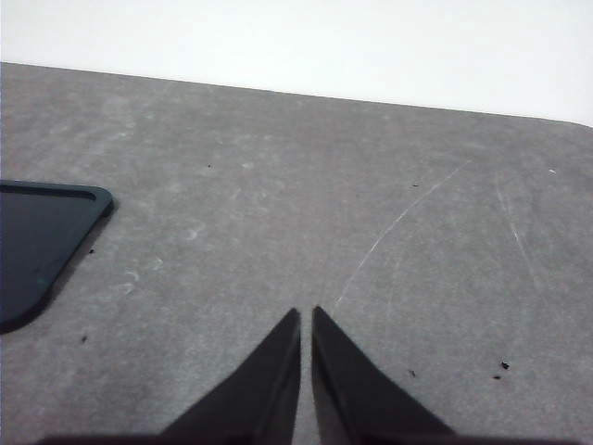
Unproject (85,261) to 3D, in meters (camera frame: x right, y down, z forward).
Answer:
(-0.158, 0.029, 0.304)

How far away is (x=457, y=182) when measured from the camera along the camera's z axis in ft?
1.589

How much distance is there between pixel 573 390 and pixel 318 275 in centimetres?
17.9

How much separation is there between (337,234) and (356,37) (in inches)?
16.17

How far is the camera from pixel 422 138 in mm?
587

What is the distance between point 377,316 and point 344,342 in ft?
0.660

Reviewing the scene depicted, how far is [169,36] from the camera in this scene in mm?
649

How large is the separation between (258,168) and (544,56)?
52.1 cm

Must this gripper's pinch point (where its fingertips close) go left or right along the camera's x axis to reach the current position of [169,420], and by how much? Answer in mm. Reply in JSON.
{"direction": "left", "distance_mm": 70}

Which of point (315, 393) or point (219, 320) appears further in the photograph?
point (219, 320)

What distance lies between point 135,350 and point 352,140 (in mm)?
392

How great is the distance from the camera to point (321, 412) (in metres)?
0.105

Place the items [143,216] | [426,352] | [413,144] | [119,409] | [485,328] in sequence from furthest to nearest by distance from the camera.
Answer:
[413,144] > [143,216] > [485,328] > [426,352] > [119,409]

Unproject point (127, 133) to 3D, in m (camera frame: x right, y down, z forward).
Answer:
(-0.208, -0.104, 0.494)

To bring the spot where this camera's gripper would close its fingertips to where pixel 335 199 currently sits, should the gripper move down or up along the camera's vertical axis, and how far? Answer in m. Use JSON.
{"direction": "up", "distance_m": 0.051}

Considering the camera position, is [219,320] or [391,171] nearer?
[219,320]

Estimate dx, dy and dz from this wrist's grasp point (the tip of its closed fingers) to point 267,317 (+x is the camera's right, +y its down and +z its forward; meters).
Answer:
(-0.025, 0.035, 0.155)

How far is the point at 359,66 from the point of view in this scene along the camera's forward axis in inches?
26.49

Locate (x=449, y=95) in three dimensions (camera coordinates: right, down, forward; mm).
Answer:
(243, -211, 700)

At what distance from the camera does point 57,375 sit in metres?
0.227

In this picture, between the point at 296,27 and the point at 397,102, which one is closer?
the point at 296,27

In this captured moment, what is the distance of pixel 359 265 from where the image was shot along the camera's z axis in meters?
0.335

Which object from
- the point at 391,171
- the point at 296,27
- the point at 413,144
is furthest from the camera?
the point at 296,27

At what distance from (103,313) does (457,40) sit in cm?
63.2

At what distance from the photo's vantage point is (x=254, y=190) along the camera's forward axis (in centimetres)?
41.6

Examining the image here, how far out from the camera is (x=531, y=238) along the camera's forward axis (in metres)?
0.399

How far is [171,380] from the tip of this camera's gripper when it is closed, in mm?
145
